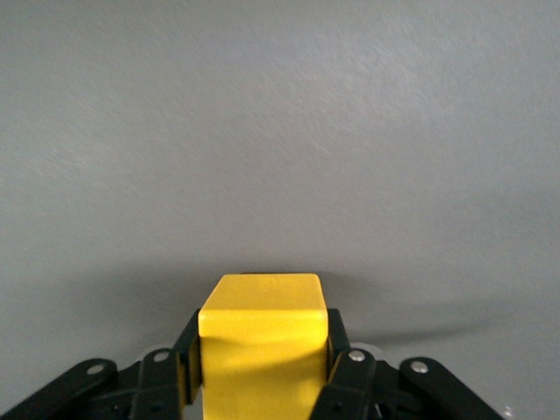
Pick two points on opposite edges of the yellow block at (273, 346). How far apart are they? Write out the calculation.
Real size ≈ 4.8 cm
Edges: (201, 346), (325, 346)
Size in the image = 325 - 201 = 124 px
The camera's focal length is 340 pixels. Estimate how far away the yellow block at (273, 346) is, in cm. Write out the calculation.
Distance = focal length · real size / size in the image = 340 · 4.8 / 124 = 13.2 cm
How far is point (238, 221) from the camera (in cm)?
18.3
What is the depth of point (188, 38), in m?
0.18
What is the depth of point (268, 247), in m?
0.18
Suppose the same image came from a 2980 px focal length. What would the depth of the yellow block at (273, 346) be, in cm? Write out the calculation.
Distance = focal length · real size / size in the image = 2980 · 4.8 / 124 = 115.4 cm
